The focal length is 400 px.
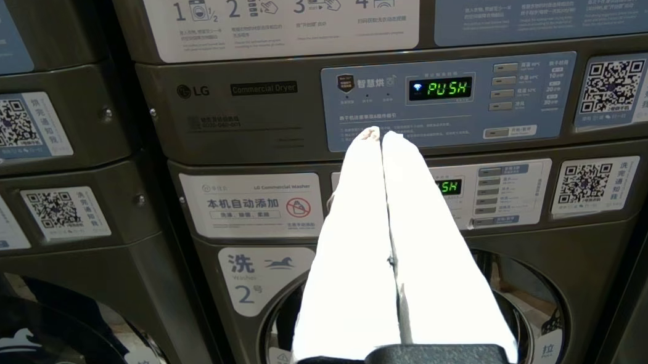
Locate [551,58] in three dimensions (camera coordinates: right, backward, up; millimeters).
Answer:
(246, -420, 134)

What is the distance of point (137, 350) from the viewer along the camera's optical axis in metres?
0.742

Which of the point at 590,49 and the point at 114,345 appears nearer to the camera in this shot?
the point at 590,49

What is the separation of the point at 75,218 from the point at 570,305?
766 mm

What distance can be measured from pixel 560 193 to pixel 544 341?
12.23 inches

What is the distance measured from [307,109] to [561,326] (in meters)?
0.572

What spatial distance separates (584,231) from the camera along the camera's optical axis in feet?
1.824

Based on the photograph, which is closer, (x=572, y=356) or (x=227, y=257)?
(x=227, y=257)

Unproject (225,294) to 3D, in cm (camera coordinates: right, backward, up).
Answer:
(-15.5, -65.1, -17.7)

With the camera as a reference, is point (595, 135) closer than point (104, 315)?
Yes

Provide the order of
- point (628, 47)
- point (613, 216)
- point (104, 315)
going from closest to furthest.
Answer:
point (628, 47)
point (613, 216)
point (104, 315)

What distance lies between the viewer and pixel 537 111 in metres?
0.452

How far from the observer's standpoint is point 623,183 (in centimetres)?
51.3

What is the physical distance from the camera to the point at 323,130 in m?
0.476

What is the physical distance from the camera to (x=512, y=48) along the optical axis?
41.6cm

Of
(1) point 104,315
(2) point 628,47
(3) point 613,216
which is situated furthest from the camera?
(1) point 104,315

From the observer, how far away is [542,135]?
0.470 metres

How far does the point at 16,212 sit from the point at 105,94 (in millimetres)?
226

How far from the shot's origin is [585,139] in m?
0.475

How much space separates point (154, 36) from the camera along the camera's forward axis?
1.422 feet

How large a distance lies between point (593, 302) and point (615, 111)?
0.349m

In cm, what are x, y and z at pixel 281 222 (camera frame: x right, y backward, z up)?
(-5.8, -55.8, -5.4)

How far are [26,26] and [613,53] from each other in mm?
642
